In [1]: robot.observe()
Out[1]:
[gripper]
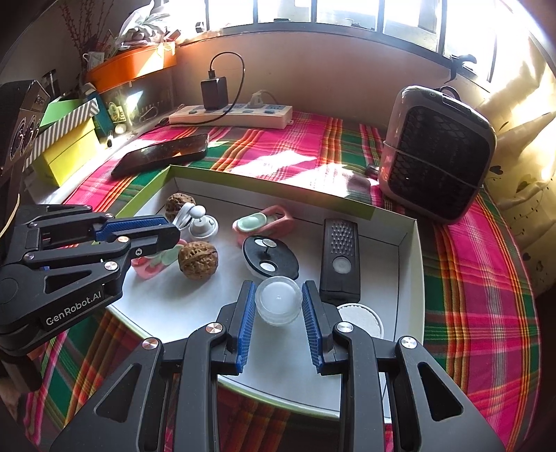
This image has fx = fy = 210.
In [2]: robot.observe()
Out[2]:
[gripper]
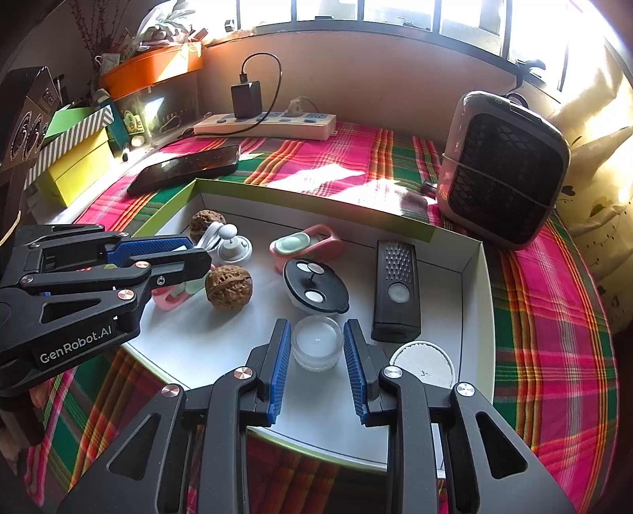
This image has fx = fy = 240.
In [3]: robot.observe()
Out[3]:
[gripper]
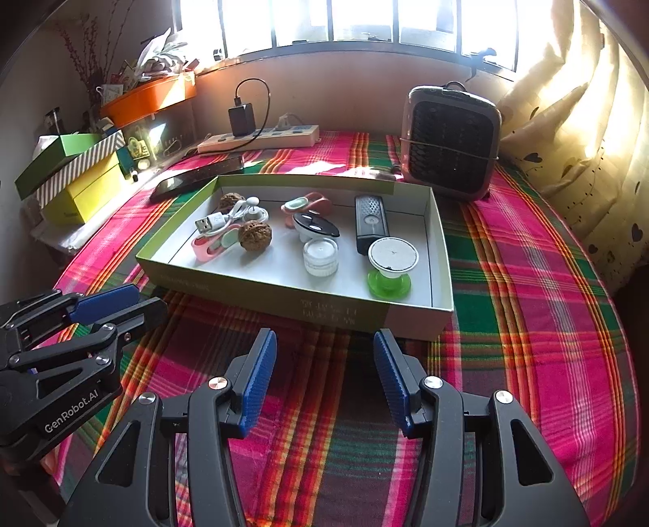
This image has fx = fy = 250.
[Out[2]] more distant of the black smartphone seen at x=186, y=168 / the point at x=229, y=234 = the black smartphone seen at x=186, y=168
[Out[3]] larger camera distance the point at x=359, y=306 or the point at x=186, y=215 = the point at x=186, y=215
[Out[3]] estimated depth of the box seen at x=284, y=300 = 14.9 cm
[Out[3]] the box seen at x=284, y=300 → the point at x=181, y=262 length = 12.9 cm
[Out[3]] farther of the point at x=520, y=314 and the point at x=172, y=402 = the point at x=520, y=314
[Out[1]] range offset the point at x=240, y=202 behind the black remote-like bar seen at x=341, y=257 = 6.0 cm
